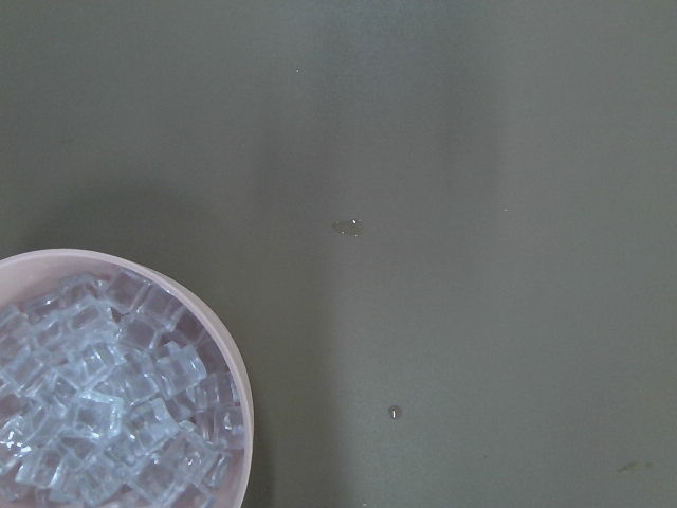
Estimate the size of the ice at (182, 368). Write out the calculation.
True size ≈ 2.7 cm
Edge pixels: (159, 380), (200, 360)
Size in the image = √((200 - 159)² + (380 - 360)²) = 46 px
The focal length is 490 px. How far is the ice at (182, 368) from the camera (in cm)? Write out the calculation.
Distance from the camera = focal length · true size / size in the image = 490 · 2.7 / 46 = 28.8 cm
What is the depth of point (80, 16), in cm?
35.6
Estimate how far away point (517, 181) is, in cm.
34.0
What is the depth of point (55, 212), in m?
0.359
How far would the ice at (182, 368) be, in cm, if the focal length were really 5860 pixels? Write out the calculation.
Distance from the camera = focal length · true size / size in the image = 5860 · 2.7 / 46 = 344.0 cm
